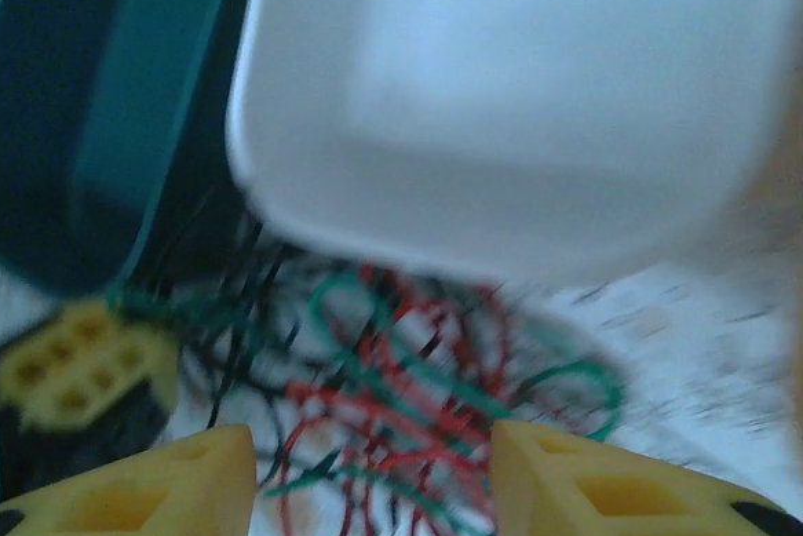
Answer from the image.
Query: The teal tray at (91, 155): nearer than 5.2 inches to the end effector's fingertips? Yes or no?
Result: no
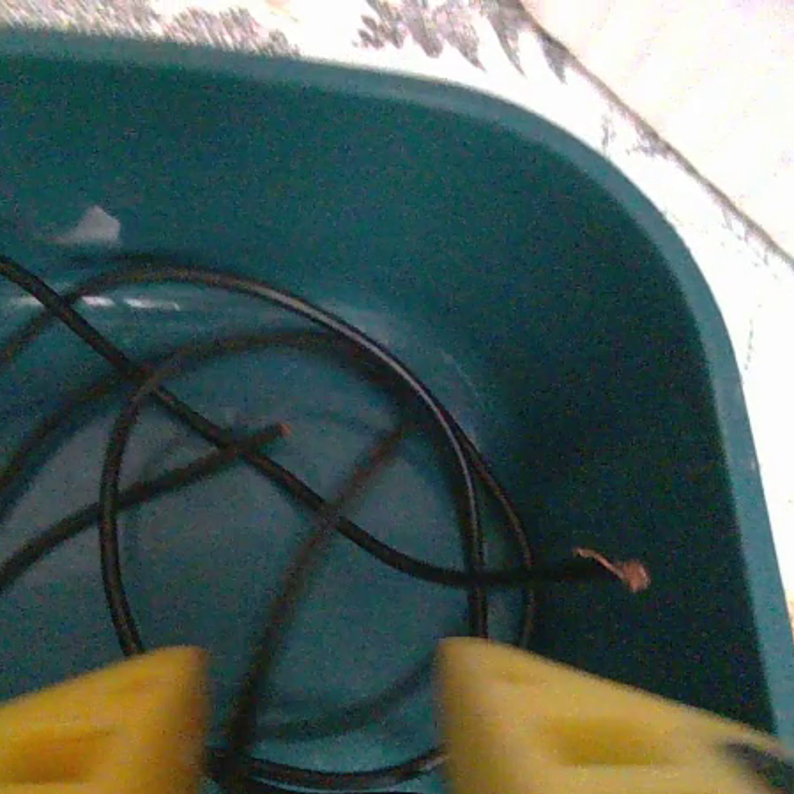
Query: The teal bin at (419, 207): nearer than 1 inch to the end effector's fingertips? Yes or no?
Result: no
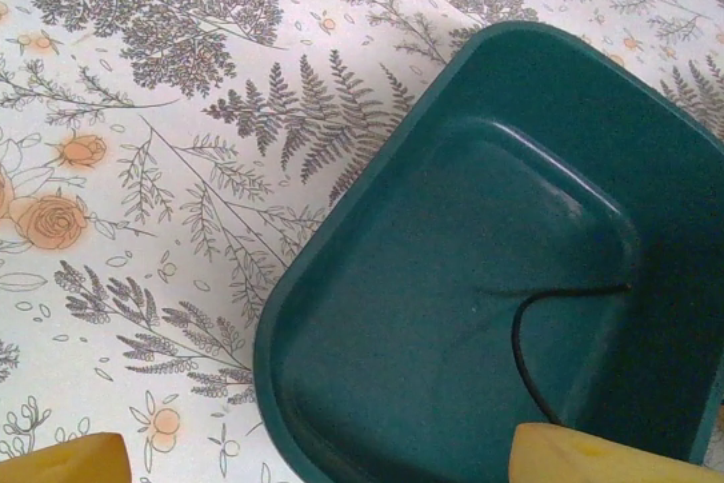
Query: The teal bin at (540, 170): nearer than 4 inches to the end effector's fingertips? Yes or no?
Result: no
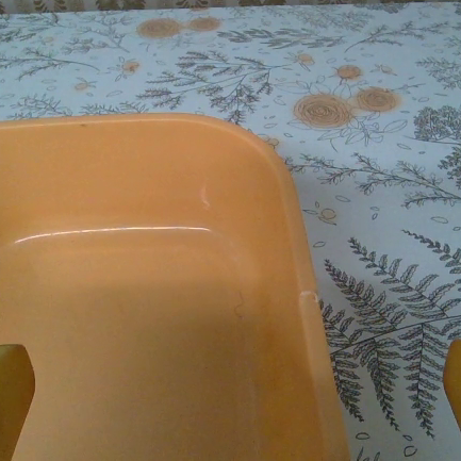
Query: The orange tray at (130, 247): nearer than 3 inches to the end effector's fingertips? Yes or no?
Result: no
